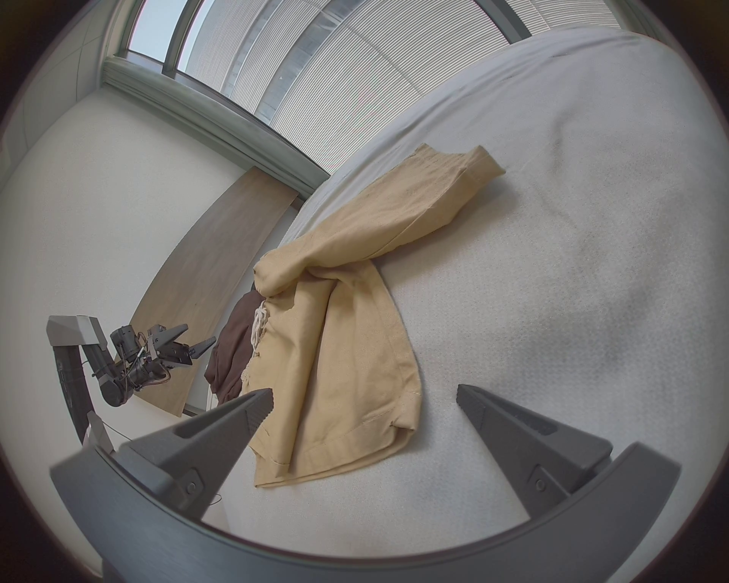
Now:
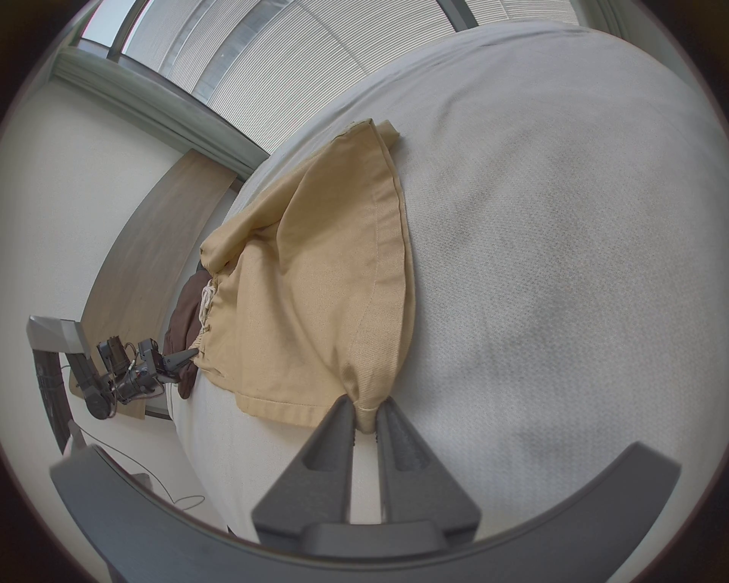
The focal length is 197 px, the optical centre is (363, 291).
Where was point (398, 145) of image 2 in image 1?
[499, 182]
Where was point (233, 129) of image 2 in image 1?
[294, 150]
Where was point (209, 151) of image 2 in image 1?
[271, 170]
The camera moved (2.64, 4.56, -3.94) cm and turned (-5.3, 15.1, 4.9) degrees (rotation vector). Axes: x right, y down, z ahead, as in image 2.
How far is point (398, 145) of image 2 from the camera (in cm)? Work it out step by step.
Same point in image 1: (499, 182)
Lens distortion: too large to triangulate
Estimated depth ≈ 16.9 cm
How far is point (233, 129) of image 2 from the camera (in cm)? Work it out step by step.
Same point in image 1: (294, 150)
Lens distortion: too large to triangulate
Estimated depth ≈ 84.2 cm
